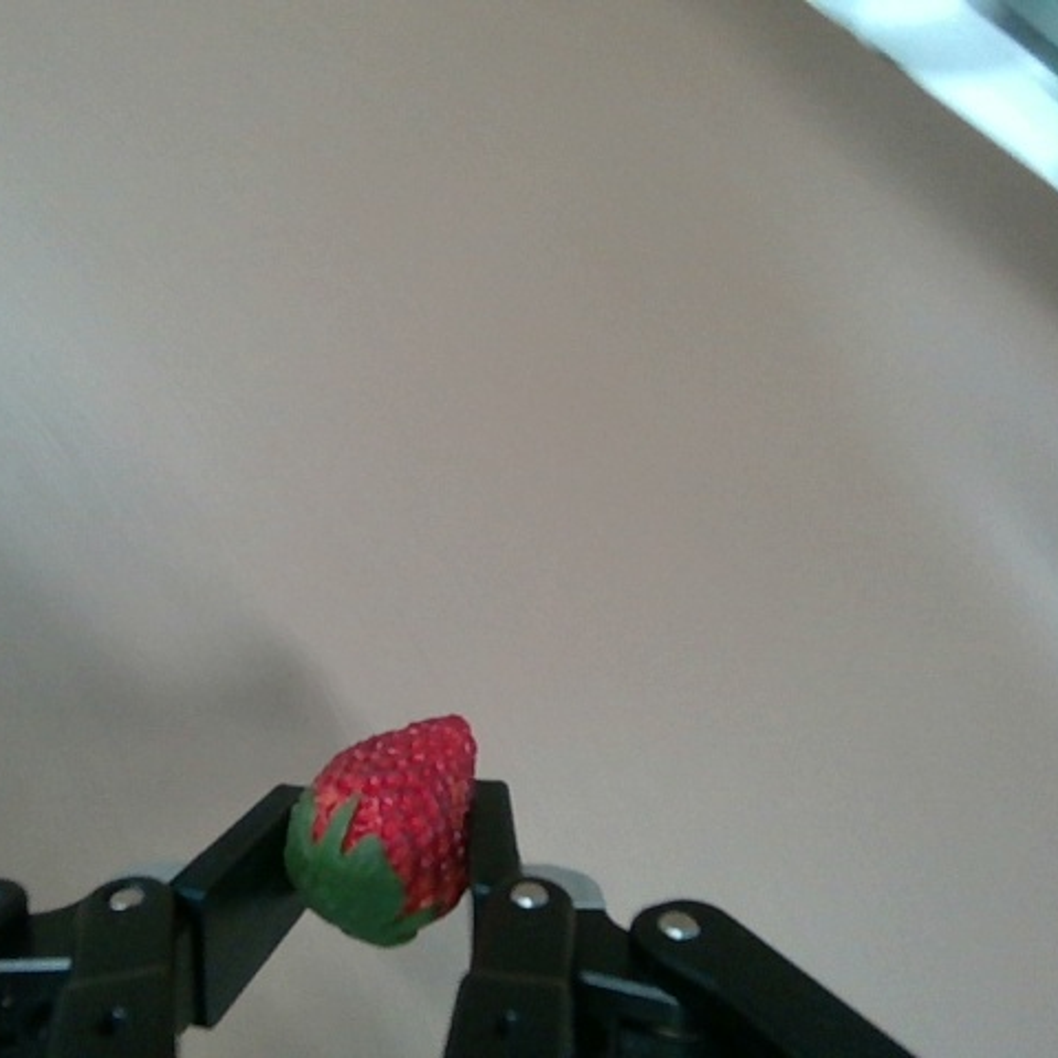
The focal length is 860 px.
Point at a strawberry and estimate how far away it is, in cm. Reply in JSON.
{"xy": [373, 854], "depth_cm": 12.5}
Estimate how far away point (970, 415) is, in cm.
26.8
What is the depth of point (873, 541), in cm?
25.2
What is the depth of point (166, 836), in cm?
20.3
